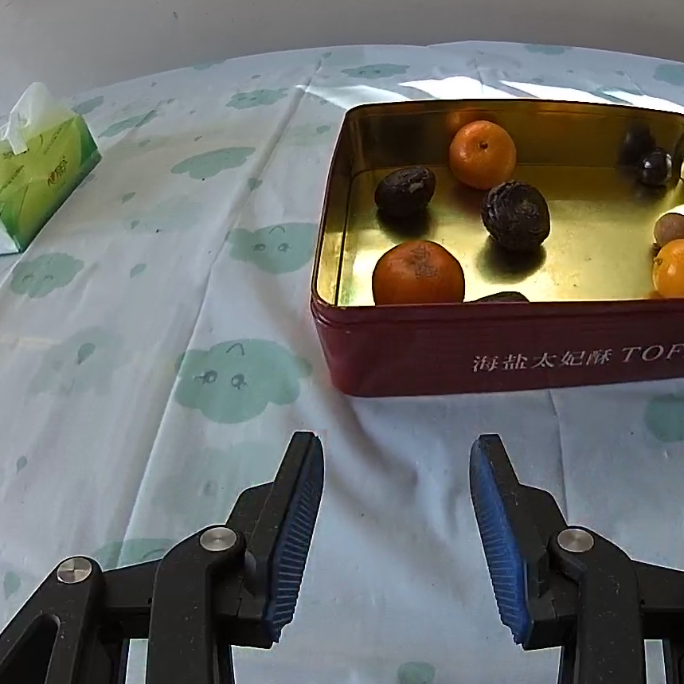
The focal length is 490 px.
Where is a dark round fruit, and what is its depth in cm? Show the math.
Position in the image: (517, 216)
Opposite edges: (500, 185), (533, 249)
Apparent size = sqrt((533 - 500)**2 + (249 - 185)**2) = 72 px
Real size ~ 3.8 cm
Distance = focal length * real size / apparent size = 490 * 3.8 / 72 = 25.9 cm
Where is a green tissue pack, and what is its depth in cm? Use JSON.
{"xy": [43, 151], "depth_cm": 31.4}
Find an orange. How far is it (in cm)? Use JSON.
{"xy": [481, 151], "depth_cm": 27.3}
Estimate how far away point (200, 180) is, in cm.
33.3
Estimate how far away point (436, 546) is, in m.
0.157
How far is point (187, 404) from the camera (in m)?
0.203
